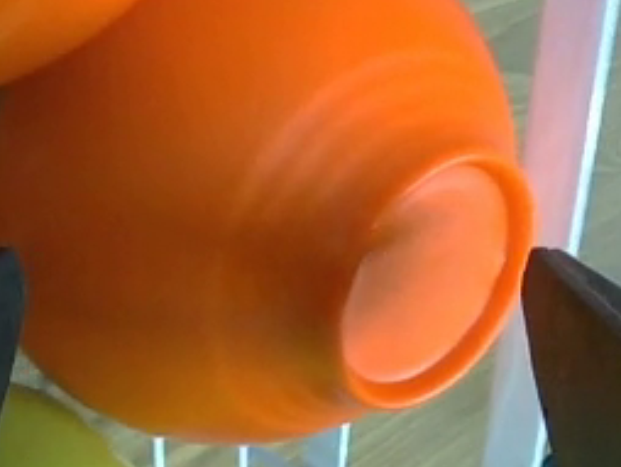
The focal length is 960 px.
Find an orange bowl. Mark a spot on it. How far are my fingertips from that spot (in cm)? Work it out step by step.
Where the fingertips would meet: pixel (268, 267), depth ≈ 14.9 cm
Orange bowl: pixel (257, 196), depth ≈ 14.2 cm
Ahead = object depth − fingertip depth = 14.2 − 14.9 = -0.7 cm
Right of the fingertips ≈ -0.1 cm
Down from the fingertips ≈ -1.1 cm
Total distance = √(ahead² + right² + down²) = √((-0.7)² + (-0.1)² + (-1.1)²) = 1.3 cm
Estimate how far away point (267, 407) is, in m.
0.155
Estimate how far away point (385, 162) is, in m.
0.146
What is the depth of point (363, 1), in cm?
15.8
